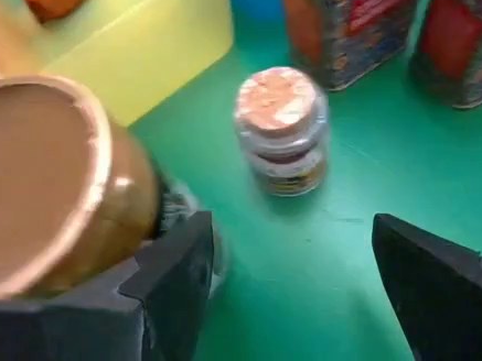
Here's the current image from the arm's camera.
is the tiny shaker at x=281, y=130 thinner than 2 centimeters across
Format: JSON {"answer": false}
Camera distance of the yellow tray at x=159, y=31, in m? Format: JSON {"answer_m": 0.17}
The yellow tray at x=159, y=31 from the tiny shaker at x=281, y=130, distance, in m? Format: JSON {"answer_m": 0.09}
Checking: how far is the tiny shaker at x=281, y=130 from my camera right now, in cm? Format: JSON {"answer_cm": 13}
